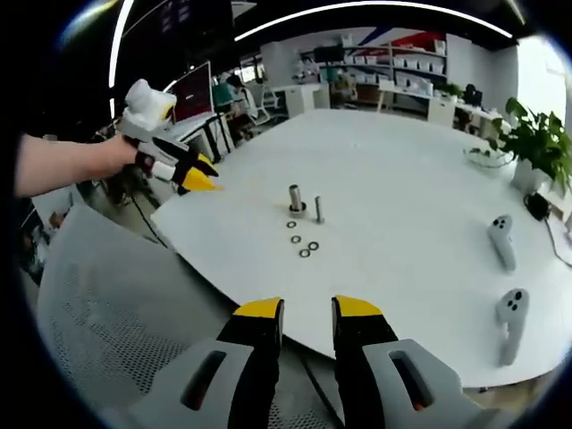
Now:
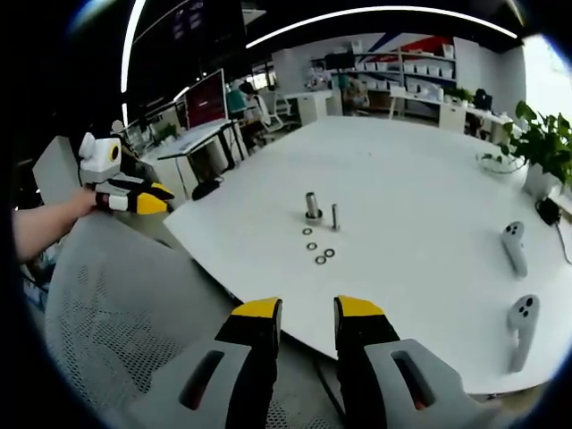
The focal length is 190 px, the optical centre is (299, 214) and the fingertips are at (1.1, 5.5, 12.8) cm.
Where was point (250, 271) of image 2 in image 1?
[236, 266]
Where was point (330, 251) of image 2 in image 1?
[314, 244]
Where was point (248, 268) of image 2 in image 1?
[234, 263]
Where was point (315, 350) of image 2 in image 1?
[308, 349]
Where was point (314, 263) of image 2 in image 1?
[298, 256]
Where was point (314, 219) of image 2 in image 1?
[297, 212]
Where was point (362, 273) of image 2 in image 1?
[347, 266]
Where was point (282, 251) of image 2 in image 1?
[267, 245]
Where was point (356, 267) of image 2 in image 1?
[341, 261]
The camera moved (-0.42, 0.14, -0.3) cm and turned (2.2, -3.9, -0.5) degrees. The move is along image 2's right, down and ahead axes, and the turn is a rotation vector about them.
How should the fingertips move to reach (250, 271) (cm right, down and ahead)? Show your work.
Match in image 1: (236, 266)
Lens distortion: small
Corrected for the turn = (236, 266) rotated by (-2.2, 3.9, 0.5) degrees = (249, 272)
Shift in x = 249 − 250 = -1 px, too small to triangulate
Depth ≈ 32.2 cm
Right of the camera ≈ -8.7 cm
Down from the camera ≈ 10.1 cm
From the fingertips = (right, down, depth) − fingertips = (-8.7, 10.1, 32.2) − (1.1, 5.5, 12.8) = (-9.8, 4.6, 19.4) cm
Is that point where the fingertips would close? no
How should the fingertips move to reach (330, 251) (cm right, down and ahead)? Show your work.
Match in image 1: (314, 244)
Lens distortion: small
Corrected for the turn = (314, 244) rotated by (-2.2, 3.9, 0.5) degrees = (327, 252)
Shift in x = 327 − 330 = -3 px, too small to triangulate
Depth ≈ 32.5 cm
Right of the camera = (x − centre x) × depth ÷ focal length = (330 − 299) × 32.5 ÷ 190 = 5.3 cm
Down from the camera = (y − centre y) × depth ÷ focal length = (251 − 214) × 32.5 ÷ 190 = 6.3 cm
From the fingertips = (right, down, depth) − fingertips = (5.3, 6.3, 32.5) − (1.1, 5.5, 12.8) = (4.2, 0.8, 19.7) cm
Is that point where the fingertips would close? no
